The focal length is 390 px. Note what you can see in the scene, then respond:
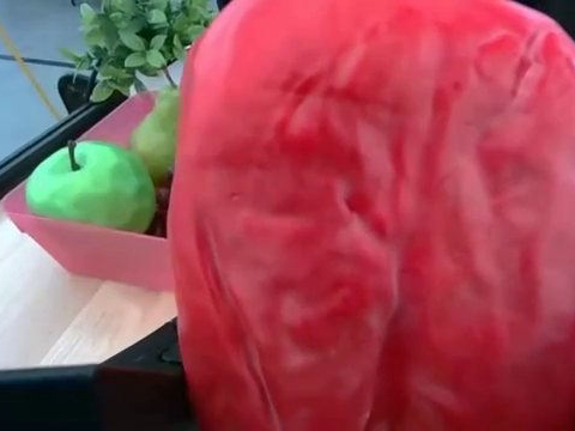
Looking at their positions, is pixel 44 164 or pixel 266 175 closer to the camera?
pixel 266 175

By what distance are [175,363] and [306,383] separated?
2.1cm

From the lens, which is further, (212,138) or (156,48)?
(156,48)

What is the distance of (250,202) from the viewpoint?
0.058 metres

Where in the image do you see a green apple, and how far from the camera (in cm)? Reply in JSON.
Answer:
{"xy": [94, 184], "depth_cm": 26.9}

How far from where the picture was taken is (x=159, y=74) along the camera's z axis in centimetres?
41.5

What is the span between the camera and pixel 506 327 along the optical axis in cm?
5.1

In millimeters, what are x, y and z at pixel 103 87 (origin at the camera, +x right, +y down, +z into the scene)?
(-195, -136, 432)

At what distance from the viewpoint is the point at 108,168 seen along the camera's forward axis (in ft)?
0.907

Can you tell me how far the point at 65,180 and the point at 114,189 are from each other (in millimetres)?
31

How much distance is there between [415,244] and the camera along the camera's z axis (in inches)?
2.11

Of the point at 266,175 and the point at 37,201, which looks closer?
the point at 266,175

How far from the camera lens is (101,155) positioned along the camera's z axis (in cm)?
28.1

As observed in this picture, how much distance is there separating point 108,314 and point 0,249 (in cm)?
13.2

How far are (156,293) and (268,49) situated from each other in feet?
0.878

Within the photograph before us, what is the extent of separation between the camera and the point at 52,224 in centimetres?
26.4

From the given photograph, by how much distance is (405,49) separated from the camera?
5.4 centimetres

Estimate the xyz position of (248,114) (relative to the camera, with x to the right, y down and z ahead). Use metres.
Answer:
(-0.006, -0.015, 0.058)
